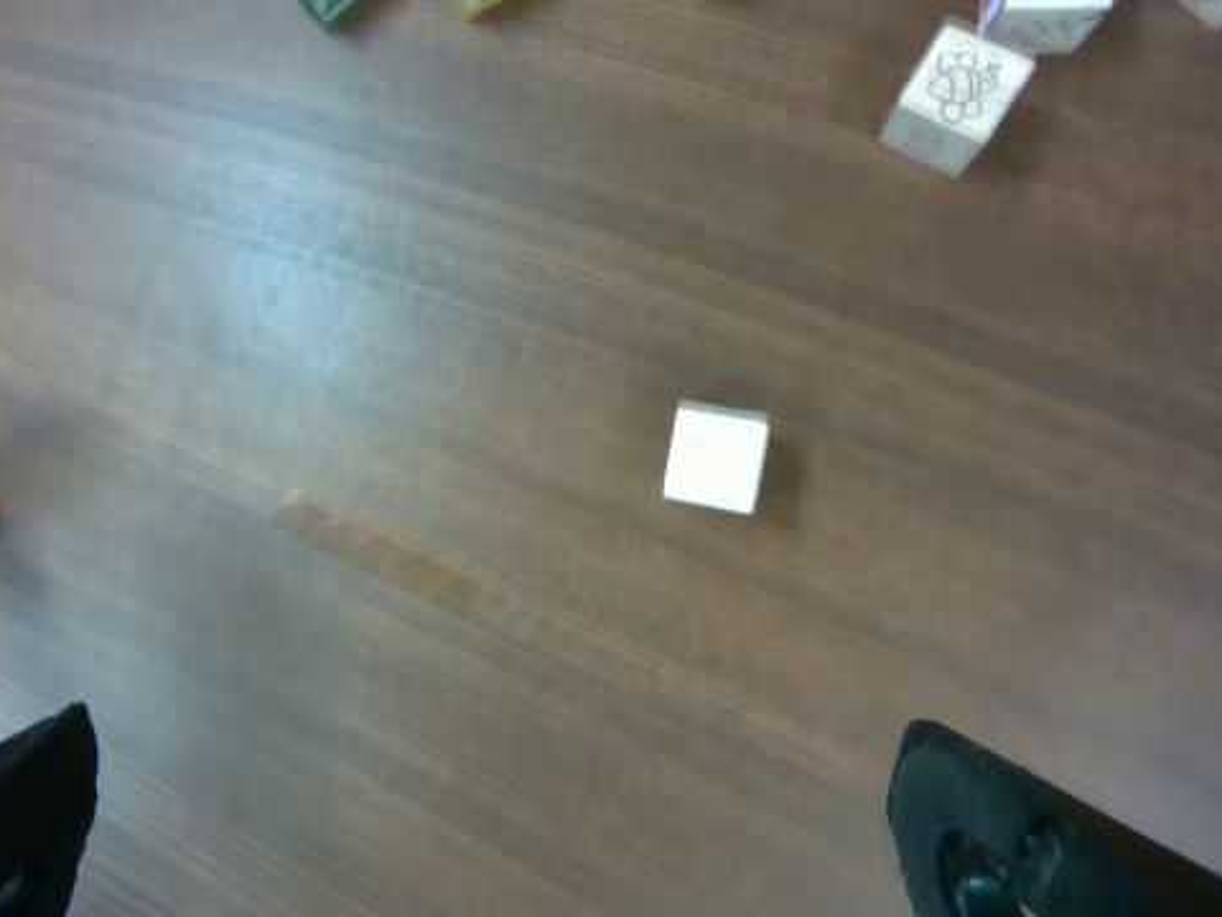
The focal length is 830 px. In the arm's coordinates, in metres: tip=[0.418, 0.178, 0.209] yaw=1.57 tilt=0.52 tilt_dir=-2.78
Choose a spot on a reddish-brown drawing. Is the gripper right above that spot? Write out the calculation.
Reddish-brown drawing: at (963, 85)
Where the gripper would land: (614, 581)
Gap right in the picture ~ 0.114 m
Gap up in the picture ~ 0.165 m
Picture right, in the arm's axes = (cos(yaw), sin(yaw)) = (cos(1.57), sin(1.57)) = (0.001, 1.000)
Picture up, in the arm's axes = (-sin(yaw), cos(yaw)) = (-1.000, 0.001)
Move = gap right * picture right + gap up * picture up = 0.114 * (0.001, 1.000) + 0.165 * (-1.000, 0.001) = (-0.165, 0.114) m
Target = tip + move = (0.418, 0.178) + (-0.165, 0.114) = (0.253, 0.292) m
Length of the move = sqrt((-0.165)**2 + 0.114**2) = 0.201 m
Lined up (within 0.02 m)? 0.201 >= 0.02, so no
